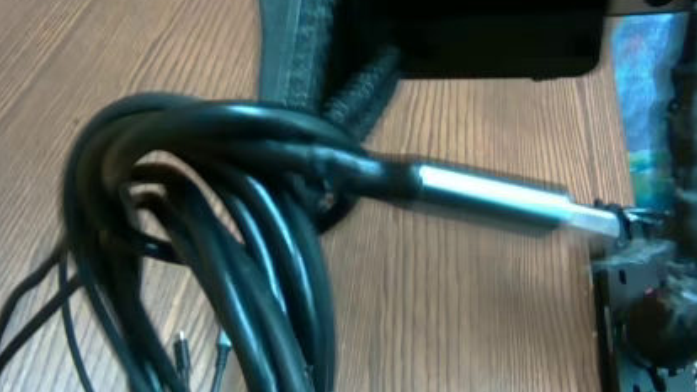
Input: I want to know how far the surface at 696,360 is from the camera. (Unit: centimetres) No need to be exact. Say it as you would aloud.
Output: forty-two centimetres
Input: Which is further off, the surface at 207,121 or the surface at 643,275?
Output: the surface at 643,275
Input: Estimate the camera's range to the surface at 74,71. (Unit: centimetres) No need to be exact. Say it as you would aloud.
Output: fifty-four centimetres
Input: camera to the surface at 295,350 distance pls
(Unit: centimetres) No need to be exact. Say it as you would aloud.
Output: eight centimetres
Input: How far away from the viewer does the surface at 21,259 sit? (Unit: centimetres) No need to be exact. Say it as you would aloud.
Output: forty-one centimetres
